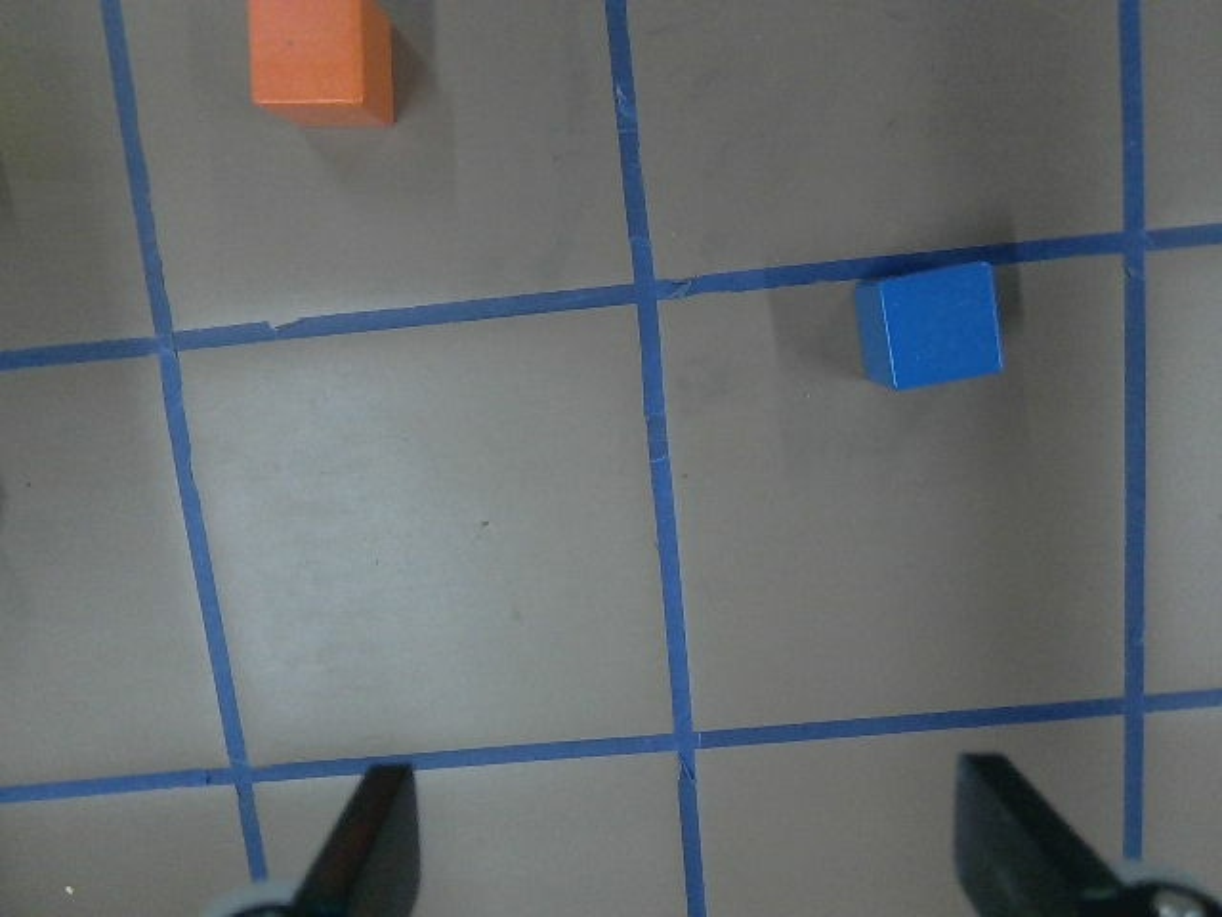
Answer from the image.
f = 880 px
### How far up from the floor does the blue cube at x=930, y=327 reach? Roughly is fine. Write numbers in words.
five centimetres

